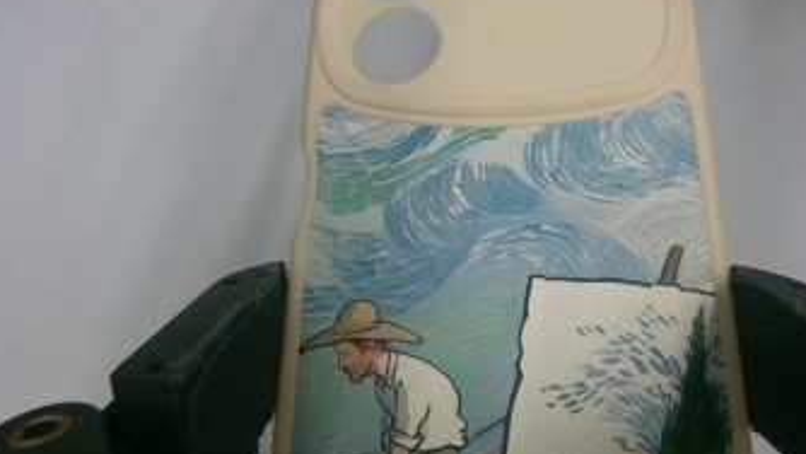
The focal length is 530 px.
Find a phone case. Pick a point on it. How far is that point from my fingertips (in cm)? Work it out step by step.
Where the fingertips would meet: pixel (503, 293), depth ≈ 11.4 cm
Phone case: pixel (512, 414), depth ≈ 7.5 cm
Forward = object depth - fingertip depth = 7.5 - 11.4 = -3.9 cm
Right of the fingertips ≈ -0.2 cm
Down from the fingertips ≈ 1.5 cm
Distance = √(forward² + right² + down²) = √((-3.9)² + (-0.2)² + 1.5²) = 4.2 cm
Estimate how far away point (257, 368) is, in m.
0.075
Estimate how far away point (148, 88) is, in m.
0.251
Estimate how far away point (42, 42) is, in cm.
25.6
